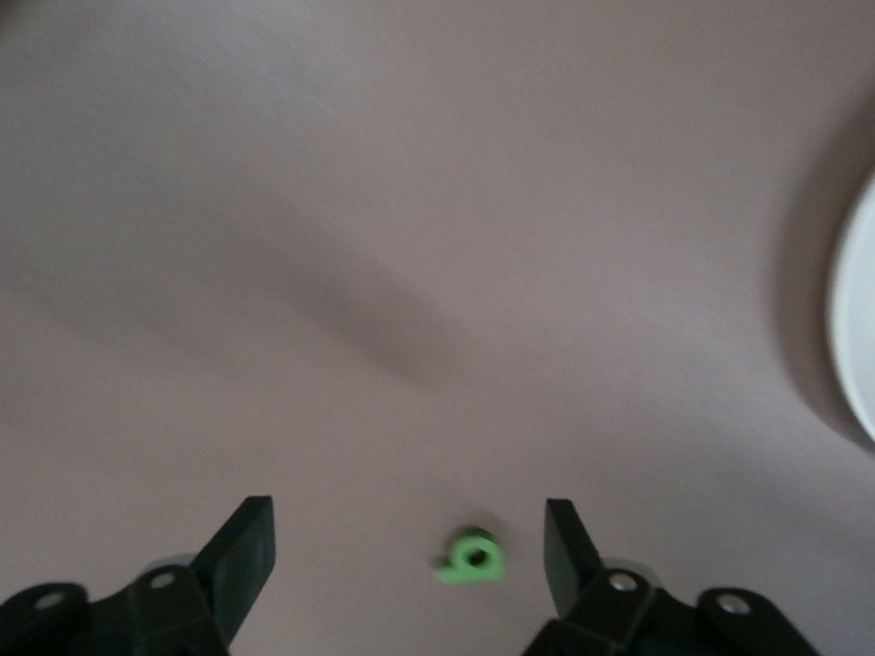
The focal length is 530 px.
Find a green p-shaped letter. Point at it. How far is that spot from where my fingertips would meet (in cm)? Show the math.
Where the fingertips would meet: at (408, 534), depth ~ 16.4 cm
Green p-shaped letter: at (475, 559), depth ~ 26.8 cm
Forward = object depth - fingertip depth = 26.8 - 16.4 = 10.4 cm
Right of the fingertips ~ 2.7 cm
Down from the fingertips ~ 5.2 cm
Straight-line distance = sqrt(forward**2 + right**2 + down**2) = sqrt(10.4**2 + 2.7**2 + 5.2**2) = 11.9 cm
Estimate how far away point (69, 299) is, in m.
0.246
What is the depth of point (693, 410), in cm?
25.1
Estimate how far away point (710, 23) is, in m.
0.215
